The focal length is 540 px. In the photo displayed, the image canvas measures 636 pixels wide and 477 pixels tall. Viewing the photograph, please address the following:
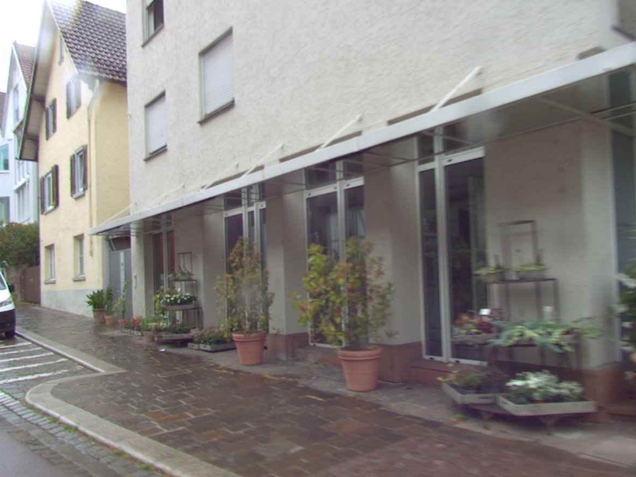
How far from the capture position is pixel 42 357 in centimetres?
1043

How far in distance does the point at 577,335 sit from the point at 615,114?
2013 millimetres

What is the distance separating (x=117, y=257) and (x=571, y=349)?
1360 cm

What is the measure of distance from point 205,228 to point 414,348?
5385mm

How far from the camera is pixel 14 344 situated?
1255 cm

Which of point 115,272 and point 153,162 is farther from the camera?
point 115,272

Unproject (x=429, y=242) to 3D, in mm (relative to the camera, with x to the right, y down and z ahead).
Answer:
(1365, 55, 6713)

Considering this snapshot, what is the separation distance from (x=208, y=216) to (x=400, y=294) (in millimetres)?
5280

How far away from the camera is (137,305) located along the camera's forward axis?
13832mm

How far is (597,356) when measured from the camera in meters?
4.62

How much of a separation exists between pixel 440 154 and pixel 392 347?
2.26 metres

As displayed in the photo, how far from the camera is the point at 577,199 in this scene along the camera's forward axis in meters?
4.89

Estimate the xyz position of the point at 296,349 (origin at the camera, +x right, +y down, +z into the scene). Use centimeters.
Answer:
(-34, 167, 829)

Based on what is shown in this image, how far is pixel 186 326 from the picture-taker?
35.9 feet

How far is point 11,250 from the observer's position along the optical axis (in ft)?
88.0

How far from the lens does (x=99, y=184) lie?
16.8m

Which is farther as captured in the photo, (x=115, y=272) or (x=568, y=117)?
(x=115, y=272)

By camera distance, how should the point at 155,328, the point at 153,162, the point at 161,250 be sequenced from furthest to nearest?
the point at 161,250, the point at 153,162, the point at 155,328

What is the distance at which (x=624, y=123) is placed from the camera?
5.41 metres

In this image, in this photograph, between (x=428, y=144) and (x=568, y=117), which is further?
(x=428, y=144)

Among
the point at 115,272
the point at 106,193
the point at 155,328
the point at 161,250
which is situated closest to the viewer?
the point at 155,328

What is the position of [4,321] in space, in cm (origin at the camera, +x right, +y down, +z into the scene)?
(-746, 192, 1253)

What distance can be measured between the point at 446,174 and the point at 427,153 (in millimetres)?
393
